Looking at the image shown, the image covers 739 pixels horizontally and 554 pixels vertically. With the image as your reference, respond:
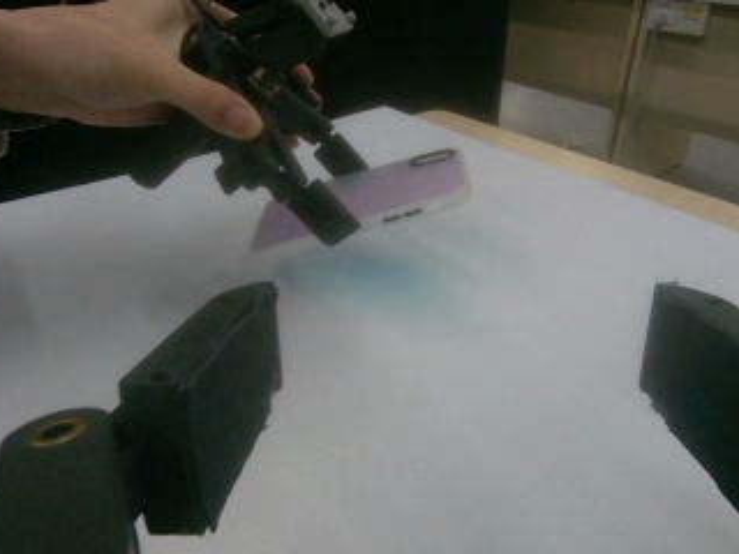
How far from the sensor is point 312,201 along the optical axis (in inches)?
11.33

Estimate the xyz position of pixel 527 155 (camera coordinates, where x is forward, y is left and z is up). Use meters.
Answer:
(0.566, -0.183, 0.140)

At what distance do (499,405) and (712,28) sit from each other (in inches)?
62.08

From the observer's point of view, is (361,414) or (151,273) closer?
(361,414)

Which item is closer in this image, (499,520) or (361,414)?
(499,520)

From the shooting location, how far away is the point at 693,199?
0.463 metres

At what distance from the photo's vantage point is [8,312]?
0.351 metres

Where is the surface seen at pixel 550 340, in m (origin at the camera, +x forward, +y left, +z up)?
(0.290, -0.108, -0.038)

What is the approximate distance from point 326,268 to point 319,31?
0.161m

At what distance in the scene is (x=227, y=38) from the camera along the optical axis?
270 millimetres

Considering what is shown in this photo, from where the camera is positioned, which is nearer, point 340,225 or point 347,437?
point 347,437

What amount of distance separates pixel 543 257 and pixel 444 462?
192mm

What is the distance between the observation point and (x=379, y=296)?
0.339 meters

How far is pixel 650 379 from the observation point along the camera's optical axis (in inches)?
3.91

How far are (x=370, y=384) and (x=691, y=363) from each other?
8.01 inches

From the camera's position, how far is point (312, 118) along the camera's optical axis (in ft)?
1.118

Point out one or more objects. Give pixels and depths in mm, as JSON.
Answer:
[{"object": "phone case", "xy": [391, 195], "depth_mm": 312}]

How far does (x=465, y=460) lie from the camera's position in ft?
0.750
